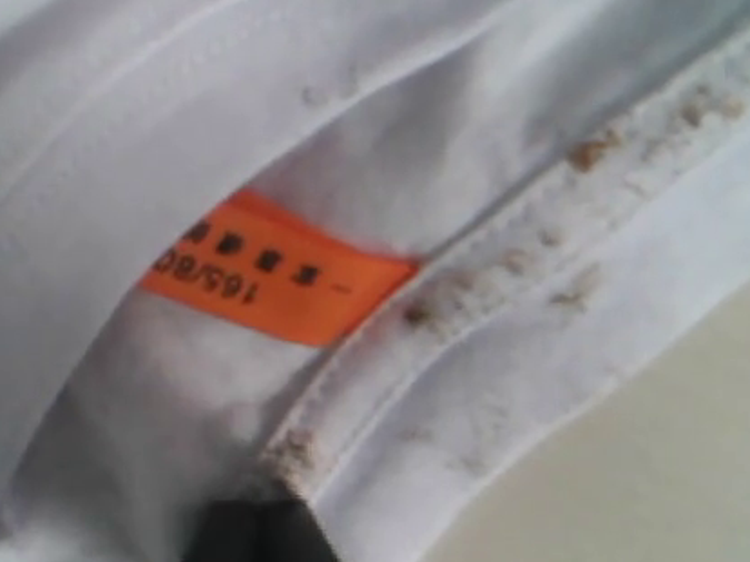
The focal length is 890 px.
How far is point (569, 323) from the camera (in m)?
0.104
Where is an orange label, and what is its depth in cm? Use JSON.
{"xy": [278, 274], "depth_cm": 10.6}
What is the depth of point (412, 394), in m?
0.109
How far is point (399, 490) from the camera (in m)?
0.111
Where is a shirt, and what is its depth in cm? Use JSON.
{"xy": [513, 345], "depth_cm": 10.6}
